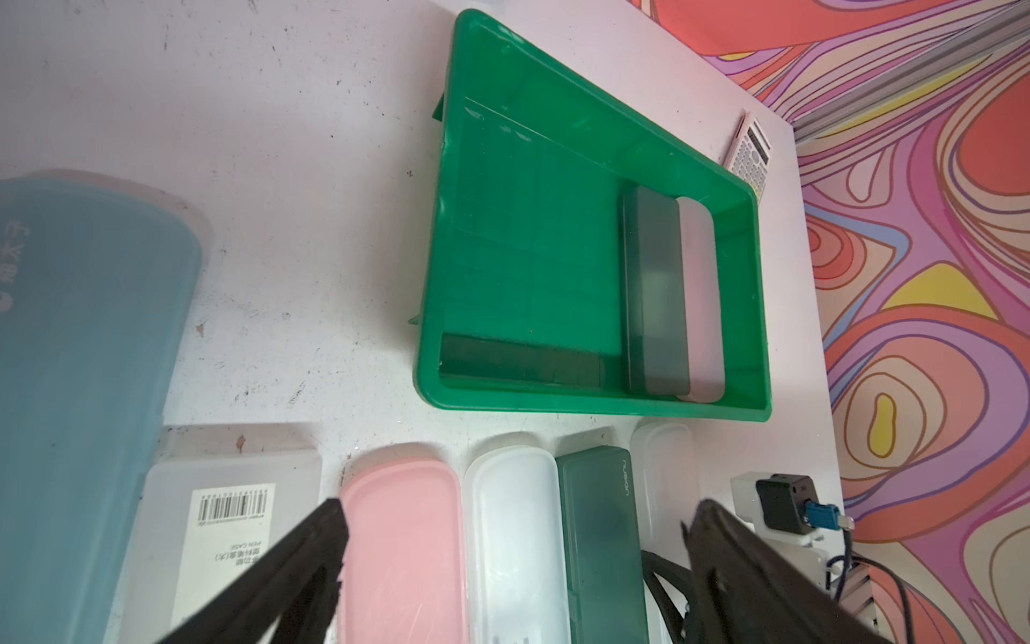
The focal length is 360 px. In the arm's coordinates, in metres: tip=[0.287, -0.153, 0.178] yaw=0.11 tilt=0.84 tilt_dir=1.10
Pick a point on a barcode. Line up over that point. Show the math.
Barcode: at (230, 506)
Going straight down, the gripper lands at: (381, 447)
Error right in the picture ≈ -0.073 m
Error up in the picture ≈ -0.018 m
Picture right, in the arm's axes = (cos(yaw), sin(yaw)) = (cos(0.11), sin(0.11)) = (0.994, 0.110)
Picture up, in the arm's axes = (-sin(yaw), cos(yaw)) = (-0.110, 0.994)
Move = error right × picture right + error up × picture up = -0.073 × (0.994, 0.110) + (-0.018) × (-0.110, 0.994) = (-0.071, -0.026) m
Target = tip + move = (0.287, -0.153) + (-0.071, -0.026) = (0.216, -0.179) m
Distance to move = √((-0.071)² + (-0.026)²) = 0.076 m
Lined up already (within 0.02 m)? 0.076 ≥ 0.02, so no
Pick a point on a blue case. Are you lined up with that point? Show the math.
Blue case: at (98, 256)
Going straight down, the gripper lands at: (381, 447)
Error right in the picture ≈ -0.137 m
Error up in the picture ≈ 0.091 m
Picture right, in the arm's axes = (cos(yaw), sin(yaw)) = (cos(0.11), sin(0.11)) = (0.994, 0.110)
Picture up, in the arm's axes = (-sin(yaw), cos(yaw)) = (-0.110, 0.994)
Move = error right × picture right + error up × picture up = -0.137 × (0.994, 0.110) + 0.091 × (-0.110, 0.994) = (-0.146, 0.075) m
Target = tip + move = (0.287, -0.153) + (-0.146, 0.075) = (0.141, -0.078) m
Distance to move = √((-0.146)² + 0.075²) = 0.164 m
Lined up (within 0.02 m)? 0.164 ≥ 0.02, so no
